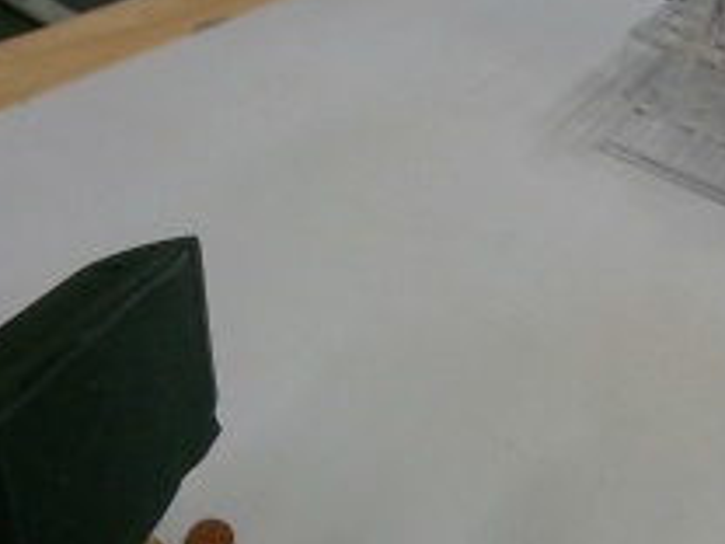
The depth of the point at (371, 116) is 41.8 cm.
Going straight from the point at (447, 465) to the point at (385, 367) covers 4.8 cm.
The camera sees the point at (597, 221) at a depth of 35.6 cm.
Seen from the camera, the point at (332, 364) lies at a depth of 29.3 cm.
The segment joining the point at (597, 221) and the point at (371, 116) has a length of 13.9 cm.
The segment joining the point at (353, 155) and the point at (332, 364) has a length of 13.6 cm.
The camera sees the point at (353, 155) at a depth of 39.1 cm.
